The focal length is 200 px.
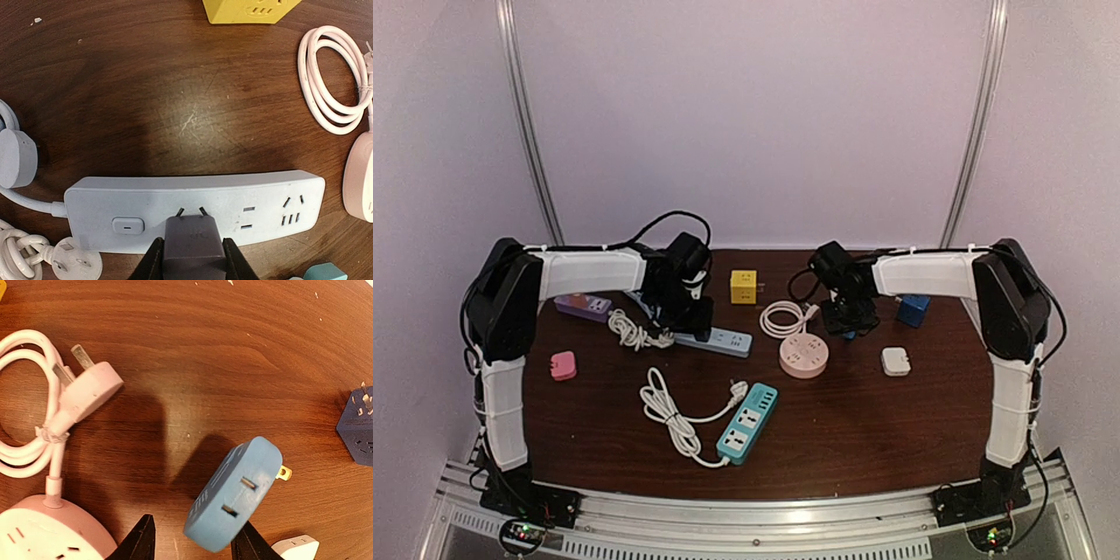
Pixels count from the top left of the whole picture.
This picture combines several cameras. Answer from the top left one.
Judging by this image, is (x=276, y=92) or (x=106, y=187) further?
(x=276, y=92)

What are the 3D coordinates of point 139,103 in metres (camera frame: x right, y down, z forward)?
(-0.035, -0.029, 0.127)

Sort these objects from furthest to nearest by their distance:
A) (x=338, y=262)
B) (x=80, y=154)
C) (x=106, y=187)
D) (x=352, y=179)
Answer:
(x=338, y=262) > (x=352, y=179) > (x=80, y=154) > (x=106, y=187)

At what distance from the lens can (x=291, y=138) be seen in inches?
5.79

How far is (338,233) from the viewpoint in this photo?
16.9 cm

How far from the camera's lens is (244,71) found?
0.448 ft

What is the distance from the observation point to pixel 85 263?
0.326 ft

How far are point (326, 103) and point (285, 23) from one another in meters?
0.08

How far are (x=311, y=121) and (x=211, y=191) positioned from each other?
0.11 metres

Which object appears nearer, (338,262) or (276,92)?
(276,92)

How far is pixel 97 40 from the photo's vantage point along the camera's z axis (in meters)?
0.12

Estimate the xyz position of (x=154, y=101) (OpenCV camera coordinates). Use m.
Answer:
(-0.025, -0.030, 0.128)

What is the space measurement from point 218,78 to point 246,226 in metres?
0.10

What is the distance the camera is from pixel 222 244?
0.08m

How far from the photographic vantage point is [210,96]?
0.439 feet

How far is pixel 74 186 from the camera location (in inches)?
3.82

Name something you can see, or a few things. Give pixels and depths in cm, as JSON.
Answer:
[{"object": "grey-purple plug", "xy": [191, 232], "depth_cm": 8.9}, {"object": "grey-blue power strip", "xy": [191, 207], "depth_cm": 10.5}]

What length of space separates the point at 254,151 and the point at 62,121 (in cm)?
14.2
